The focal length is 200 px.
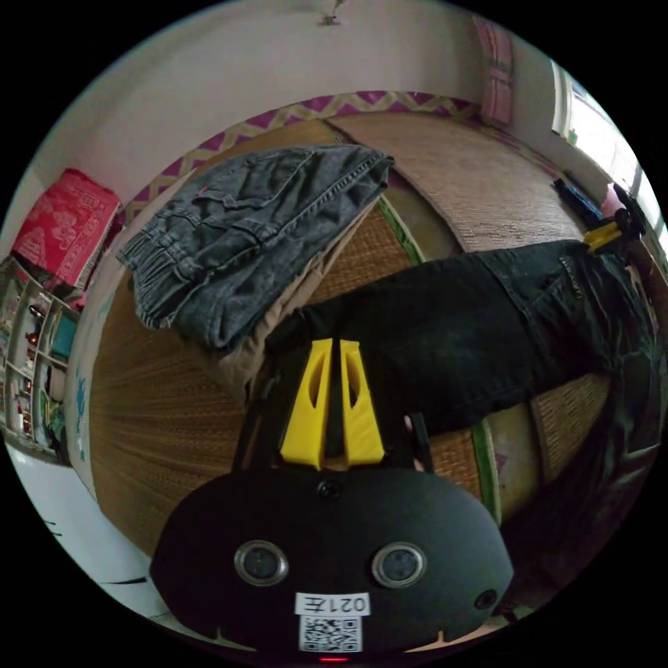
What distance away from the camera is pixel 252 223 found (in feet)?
0.525

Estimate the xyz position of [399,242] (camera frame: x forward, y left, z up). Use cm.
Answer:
(25.5, -9.2, 14.0)

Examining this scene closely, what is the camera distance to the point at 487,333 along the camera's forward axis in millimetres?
185

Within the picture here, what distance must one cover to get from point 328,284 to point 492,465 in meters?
0.291

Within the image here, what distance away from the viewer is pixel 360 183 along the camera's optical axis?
0.233 m

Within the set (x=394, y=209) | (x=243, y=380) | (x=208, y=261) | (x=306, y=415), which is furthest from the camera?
(x=394, y=209)

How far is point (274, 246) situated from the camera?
0.598ft

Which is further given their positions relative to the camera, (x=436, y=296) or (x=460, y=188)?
(x=460, y=188)

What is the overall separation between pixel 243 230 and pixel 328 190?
4.90 inches

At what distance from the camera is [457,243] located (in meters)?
0.266

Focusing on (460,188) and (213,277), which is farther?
(460,188)

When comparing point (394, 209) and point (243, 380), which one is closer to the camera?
point (243, 380)

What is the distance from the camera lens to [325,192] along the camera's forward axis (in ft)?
0.658

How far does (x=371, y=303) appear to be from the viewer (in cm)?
21.2

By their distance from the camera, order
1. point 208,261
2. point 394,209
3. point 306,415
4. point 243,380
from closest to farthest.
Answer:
point 306,415
point 208,261
point 243,380
point 394,209

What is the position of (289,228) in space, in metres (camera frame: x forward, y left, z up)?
(0.183, 0.048, 0.115)

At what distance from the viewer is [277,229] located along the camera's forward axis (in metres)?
0.169

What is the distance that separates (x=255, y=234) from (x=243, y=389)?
0.153m

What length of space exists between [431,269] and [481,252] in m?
0.106

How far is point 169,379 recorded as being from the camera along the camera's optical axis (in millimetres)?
249

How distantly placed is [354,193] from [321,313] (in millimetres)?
187

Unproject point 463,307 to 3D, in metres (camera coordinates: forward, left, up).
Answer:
(0.198, -0.146, 0.038)

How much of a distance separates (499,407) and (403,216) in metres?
0.333
